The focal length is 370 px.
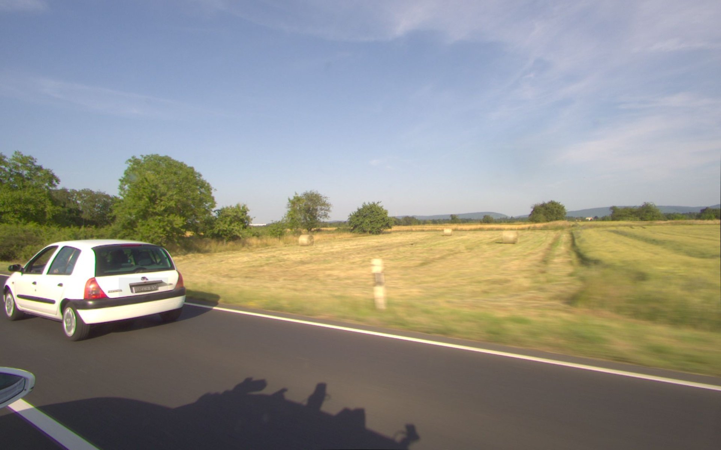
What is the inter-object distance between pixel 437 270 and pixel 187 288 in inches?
550

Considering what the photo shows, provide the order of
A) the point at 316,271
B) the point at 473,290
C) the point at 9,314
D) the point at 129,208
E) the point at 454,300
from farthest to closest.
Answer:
the point at 129,208 > the point at 316,271 > the point at 473,290 > the point at 454,300 > the point at 9,314

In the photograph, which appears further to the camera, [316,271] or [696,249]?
[696,249]

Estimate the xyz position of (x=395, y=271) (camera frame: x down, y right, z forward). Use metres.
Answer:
(1.81, 1.65, 17.44)

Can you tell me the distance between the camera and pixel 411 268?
1865cm

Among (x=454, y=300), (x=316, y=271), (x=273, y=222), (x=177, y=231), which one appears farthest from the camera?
(x=273, y=222)

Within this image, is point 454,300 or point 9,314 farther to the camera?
point 454,300

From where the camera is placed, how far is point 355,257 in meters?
27.2

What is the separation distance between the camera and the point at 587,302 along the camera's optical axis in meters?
8.23

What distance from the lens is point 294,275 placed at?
17.9 metres

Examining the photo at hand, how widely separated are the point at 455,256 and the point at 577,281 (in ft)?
43.3

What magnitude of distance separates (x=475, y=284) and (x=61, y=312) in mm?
11757

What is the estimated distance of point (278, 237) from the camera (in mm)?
51460

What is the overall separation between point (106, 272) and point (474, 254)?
25.0 m

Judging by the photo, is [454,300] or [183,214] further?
[183,214]

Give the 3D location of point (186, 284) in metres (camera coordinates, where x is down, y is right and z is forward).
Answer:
(0.75, -2.62, 5.54)

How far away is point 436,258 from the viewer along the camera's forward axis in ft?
76.7

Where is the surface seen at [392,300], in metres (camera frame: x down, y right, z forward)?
(1.76, 0.85, 9.81)

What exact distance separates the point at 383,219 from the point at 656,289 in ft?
228

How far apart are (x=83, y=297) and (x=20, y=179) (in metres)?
38.5

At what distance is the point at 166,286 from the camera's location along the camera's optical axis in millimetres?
5328

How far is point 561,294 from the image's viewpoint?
10.3m

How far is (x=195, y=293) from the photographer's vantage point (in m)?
5.65
